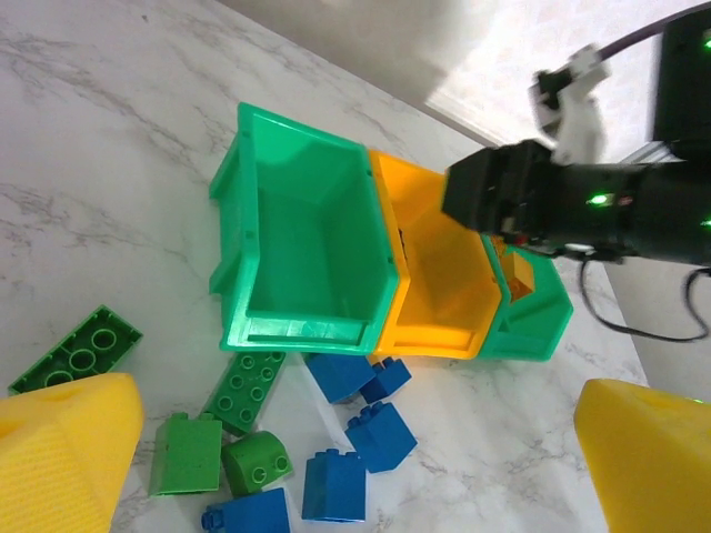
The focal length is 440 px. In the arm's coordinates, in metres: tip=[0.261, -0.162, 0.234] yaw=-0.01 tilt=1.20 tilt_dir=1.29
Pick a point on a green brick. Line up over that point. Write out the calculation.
Green brick: at (186, 458)
Going straight down, the gripper lands at: (147, 489)
Offset right in the picture ≈ 0.014 m
Offset up in the picture ≈ 0.016 m
Picture right, in the arm's axes = (cos(yaw), sin(yaw)) = (cos(-0.01), sin(-0.01)) = (1.000, -0.010)
Picture up, in the arm's axes = (-sin(yaw), cos(yaw)) = (0.010, 1.000)
Move = offset right × picture right + offset up × picture up = 0.014 × (1.000, -0.010) + 0.016 × (0.010, 1.000) = (0.014, 0.016) m
Goal = tip + move = (0.261, -0.162) + (0.014, 0.016) = (0.275, -0.146) m
Distance to move = √(0.014² + 0.016²) = 0.021 m
Lined up before moving (within 0.02 m)? 0.021 ≥ 0.02, so no
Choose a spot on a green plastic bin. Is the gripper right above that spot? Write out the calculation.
Green plastic bin: at (304, 278)
Going straight down, the gripper lands at: (147, 489)
Offset right in the picture ≈ 0.088 m
Offset up in the picture ≈ 0.174 m
Picture right, in the arm's axes = (cos(yaw), sin(yaw)) = (cos(-0.01), sin(-0.01)) = (1.000, -0.010)
Picture up, in the arm's axes = (-sin(yaw), cos(yaw)) = (0.010, 1.000)
Move = offset right × picture right + offset up × picture up = 0.088 × (1.000, -0.010) + 0.174 × (0.010, 1.000) = (0.090, 0.173) m
Goal = tip + move = (0.261, -0.162) + (0.090, 0.173) = (0.351, 0.011) m
Distance to move = √(0.090² + 0.173²) = 0.195 m
Lined up (within 0.02 m)? 0.195 ≥ 0.02, so no
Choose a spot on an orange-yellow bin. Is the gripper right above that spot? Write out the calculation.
Orange-yellow bin: at (448, 294)
Going straight down, the gripper lands at: (147, 489)
Offset right in the picture ≈ 0.233 m
Offset up in the picture ≈ 0.191 m
Picture right, in the arm's axes = (cos(yaw), sin(yaw)) = (cos(-0.01), sin(-0.01)) = (1.000, -0.010)
Picture up, in the arm's axes = (-sin(yaw), cos(yaw)) = (0.010, 1.000)
Move = offset right × picture right + offset up × picture up = 0.233 × (1.000, -0.010) + 0.191 × (0.010, 1.000) = (0.235, 0.189) m
Goal = tip + move = (0.261, -0.162) + (0.235, 0.189) = (0.496, 0.027) m
Distance to move = √(0.235² + 0.189²) = 0.302 m
Lined up (within 0.02 m)? 0.302 ≥ 0.02, so no
